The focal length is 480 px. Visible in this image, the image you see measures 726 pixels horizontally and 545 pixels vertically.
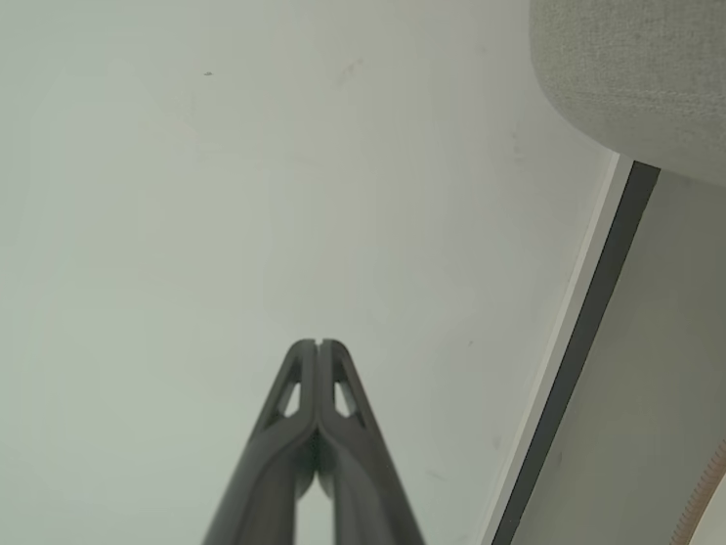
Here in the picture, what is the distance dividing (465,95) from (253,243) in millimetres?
328

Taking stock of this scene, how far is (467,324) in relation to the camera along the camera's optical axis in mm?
732

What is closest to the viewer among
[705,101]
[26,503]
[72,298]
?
[705,101]

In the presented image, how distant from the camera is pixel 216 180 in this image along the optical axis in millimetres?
616

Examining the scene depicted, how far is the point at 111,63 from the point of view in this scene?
0.56 metres

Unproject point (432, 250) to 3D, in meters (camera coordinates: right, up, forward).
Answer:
(0.095, 0.029, 0.684)

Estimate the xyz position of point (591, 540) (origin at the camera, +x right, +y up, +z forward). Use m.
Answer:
(0.358, -0.417, 0.722)

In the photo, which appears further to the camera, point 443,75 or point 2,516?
point 2,516

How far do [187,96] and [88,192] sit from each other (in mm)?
179

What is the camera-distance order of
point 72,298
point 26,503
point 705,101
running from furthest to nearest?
1. point 26,503
2. point 72,298
3. point 705,101

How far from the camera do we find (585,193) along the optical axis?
68.6 cm

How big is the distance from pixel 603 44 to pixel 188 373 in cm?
64.5

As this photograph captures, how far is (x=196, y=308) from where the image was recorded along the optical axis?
670 millimetres

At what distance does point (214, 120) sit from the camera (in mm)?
592

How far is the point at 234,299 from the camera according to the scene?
67.3 centimetres

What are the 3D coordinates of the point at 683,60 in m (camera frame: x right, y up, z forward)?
(0.143, 0.095, 0.229)

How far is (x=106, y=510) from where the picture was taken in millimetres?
771

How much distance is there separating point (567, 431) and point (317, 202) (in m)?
0.58

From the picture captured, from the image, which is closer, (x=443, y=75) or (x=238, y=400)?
(x=443, y=75)

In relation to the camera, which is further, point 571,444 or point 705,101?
point 571,444

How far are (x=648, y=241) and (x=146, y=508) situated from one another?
3.005ft

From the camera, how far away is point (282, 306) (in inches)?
26.96

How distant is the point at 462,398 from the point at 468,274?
215mm
